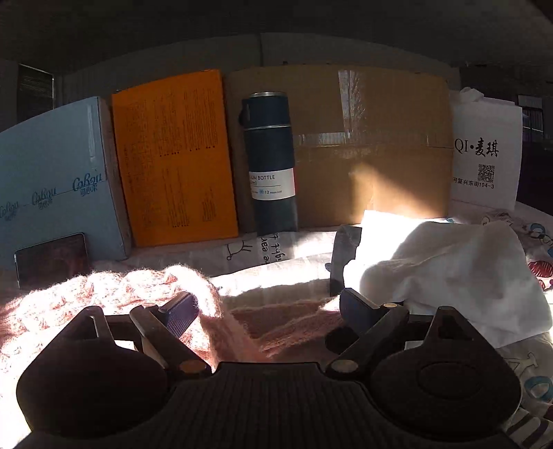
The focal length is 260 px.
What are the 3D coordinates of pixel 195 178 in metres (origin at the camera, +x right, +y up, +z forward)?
(-0.114, 0.082, 0.389)

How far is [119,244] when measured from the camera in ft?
1.197

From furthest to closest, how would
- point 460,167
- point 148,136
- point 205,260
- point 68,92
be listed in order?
point 68,92 > point 460,167 > point 148,136 > point 205,260

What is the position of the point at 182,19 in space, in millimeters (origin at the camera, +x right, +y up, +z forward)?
(-1057, 2608, 2255)

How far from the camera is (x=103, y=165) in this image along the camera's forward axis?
32.2 cm

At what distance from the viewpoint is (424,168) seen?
1.259 ft

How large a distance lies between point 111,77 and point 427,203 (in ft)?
14.078

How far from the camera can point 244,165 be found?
0.392 m

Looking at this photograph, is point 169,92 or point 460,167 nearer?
point 169,92

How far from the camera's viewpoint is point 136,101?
0.340 meters

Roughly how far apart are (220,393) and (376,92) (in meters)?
0.435

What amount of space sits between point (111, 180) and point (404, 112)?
48.6 cm

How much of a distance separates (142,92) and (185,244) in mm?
265

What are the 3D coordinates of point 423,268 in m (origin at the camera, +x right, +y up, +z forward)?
(0.117, -0.028, 0.168)

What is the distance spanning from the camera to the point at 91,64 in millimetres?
2648

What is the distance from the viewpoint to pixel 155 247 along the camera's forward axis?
415mm

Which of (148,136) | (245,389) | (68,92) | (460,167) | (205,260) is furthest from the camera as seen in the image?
(68,92)

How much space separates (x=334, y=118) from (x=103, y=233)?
40.3 centimetres

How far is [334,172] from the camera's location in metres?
0.394

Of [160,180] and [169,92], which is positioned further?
[160,180]

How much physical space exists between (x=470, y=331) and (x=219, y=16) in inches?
142.59

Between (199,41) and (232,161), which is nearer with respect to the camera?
(232,161)

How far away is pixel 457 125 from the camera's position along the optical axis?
0.403 m
